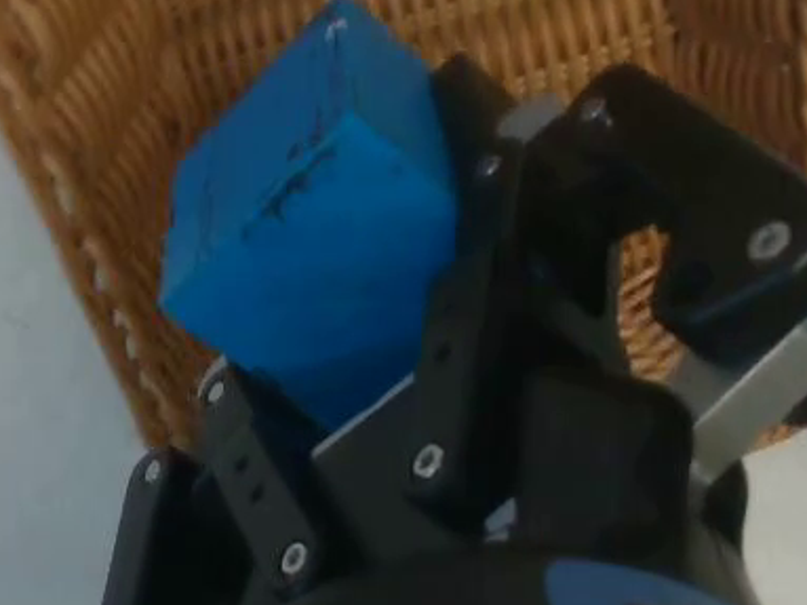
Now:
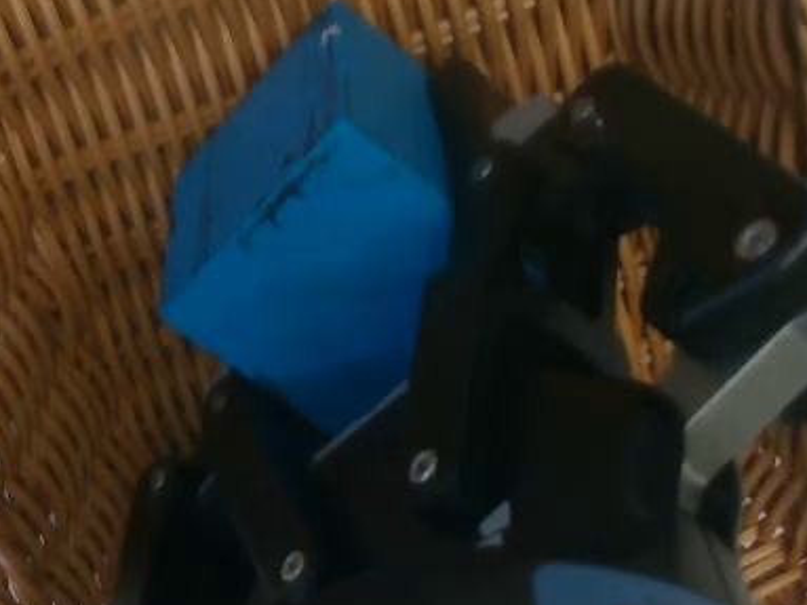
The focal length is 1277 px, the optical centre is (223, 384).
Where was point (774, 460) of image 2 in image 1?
hidden
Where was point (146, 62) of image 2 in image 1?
out of view
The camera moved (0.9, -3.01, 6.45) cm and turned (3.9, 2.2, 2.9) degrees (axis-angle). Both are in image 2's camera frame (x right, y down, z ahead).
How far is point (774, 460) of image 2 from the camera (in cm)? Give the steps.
In image 1: hidden, so can't triangulate
Depth: about 29.3 cm
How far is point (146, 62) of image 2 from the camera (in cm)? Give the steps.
In image 1: out of view, so can't triangulate
Depth: about 25.5 cm
